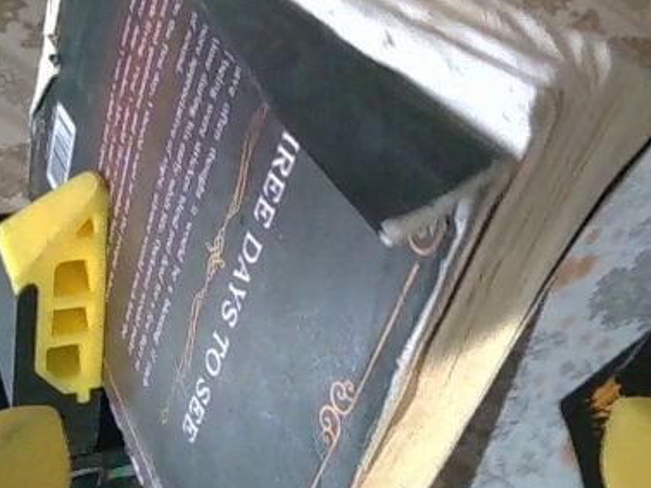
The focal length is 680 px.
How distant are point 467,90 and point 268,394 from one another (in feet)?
0.226

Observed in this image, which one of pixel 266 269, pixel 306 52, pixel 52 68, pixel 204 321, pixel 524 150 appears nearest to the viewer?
pixel 524 150

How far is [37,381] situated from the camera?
19.2 centimetres

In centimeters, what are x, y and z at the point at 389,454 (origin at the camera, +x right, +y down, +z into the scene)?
(1.0, 3.3, 10.8)

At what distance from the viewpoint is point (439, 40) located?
3.55 inches

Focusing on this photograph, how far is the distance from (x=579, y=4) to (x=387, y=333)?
79.6cm

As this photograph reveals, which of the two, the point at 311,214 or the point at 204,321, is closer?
the point at 311,214

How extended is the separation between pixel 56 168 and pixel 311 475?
169 mm

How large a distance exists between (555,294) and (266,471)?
2.175 feet

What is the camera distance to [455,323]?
0.319 feet

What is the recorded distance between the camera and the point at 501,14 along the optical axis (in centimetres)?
9.0

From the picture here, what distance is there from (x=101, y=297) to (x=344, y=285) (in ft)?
0.376

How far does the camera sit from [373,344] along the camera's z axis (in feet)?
0.336

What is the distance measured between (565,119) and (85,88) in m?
0.169

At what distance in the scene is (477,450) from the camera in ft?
2.380

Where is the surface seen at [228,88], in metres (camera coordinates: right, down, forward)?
(-0.020, -0.032, 0.137)

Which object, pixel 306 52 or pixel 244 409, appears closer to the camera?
pixel 306 52

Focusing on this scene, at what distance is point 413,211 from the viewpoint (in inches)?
3.30

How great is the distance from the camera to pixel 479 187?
8.3cm

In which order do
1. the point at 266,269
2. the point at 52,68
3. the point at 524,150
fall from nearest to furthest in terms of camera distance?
the point at 524,150 < the point at 266,269 < the point at 52,68

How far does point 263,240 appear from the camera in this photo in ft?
0.420

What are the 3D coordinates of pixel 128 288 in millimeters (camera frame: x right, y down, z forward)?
(-53, 12, 184)

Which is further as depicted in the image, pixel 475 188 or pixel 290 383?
pixel 290 383
